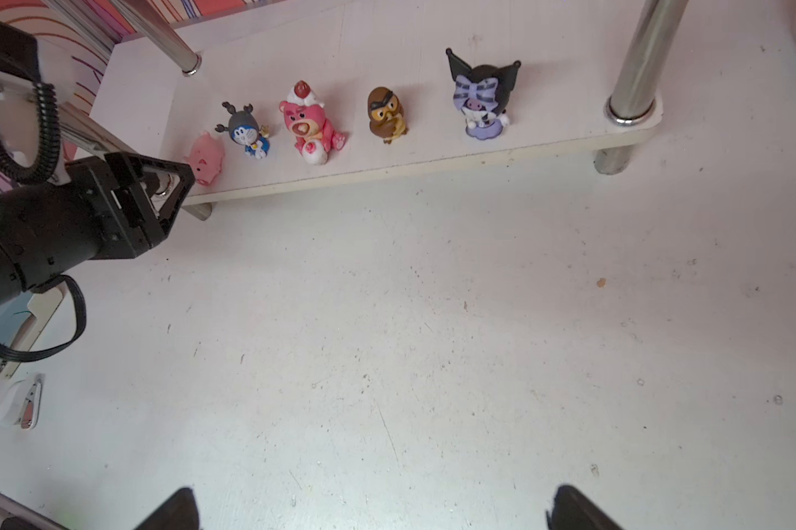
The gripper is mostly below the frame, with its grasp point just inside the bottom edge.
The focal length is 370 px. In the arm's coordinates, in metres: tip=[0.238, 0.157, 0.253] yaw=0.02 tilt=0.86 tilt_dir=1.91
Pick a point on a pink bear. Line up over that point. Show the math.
Pink bear: at (307, 122)
Going straight down, the gripper lands at: (471, 459)
Gap right in the picture ≈ -0.111 m
Gap up in the picture ≈ 0.259 m
Picture right, in the arm's axes = (cos(yaw), sin(yaw)) = (cos(0.02), sin(0.02)) = (1.000, 0.020)
Picture up, in the arm's axes = (-sin(yaw), cos(yaw)) = (-0.020, 1.000)
Move = gap right * picture right + gap up * picture up = -0.111 * (1.000, 0.020) + 0.259 * (-0.020, 1.000) = (-0.116, 0.257) m
New position = tip + move = (0.238, 0.157) + (-0.116, 0.257) = (0.122, 0.414) m
Distance to move = sqrt((-0.116)^2 + 0.257^2) = 0.282 m
Already lined up (within 0.02 m)? 0.282 >= 0.02, so no
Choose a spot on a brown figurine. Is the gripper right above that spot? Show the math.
Brown figurine: at (388, 127)
Going straight down, the gripper lands at: (471, 459)
Gap right in the picture ≈ -0.042 m
Gap up in the picture ≈ 0.252 m
Picture right, in the arm's axes = (cos(yaw), sin(yaw)) = (cos(0.02), sin(0.02)) = (1.000, 0.020)
Picture up, in the arm's axes = (-sin(yaw), cos(yaw)) = (-0.020, 1.000)
Move = gap right * picture right + gap up * picture up = -0.042 * (1.000, 0.020) + 0.252 * (-0.020, 1.000) = (-0.047, 0.251) m
New position = tip + move = (0.238, 0.157) + (-0.047, 0.251) = (0.191, 0.408) m
Distance to move = sqrt((-0.047)^2 + 0.251^2) = 0.255 m
Lined up (within 0.02 m)? 0.255 >= 0.02, so no
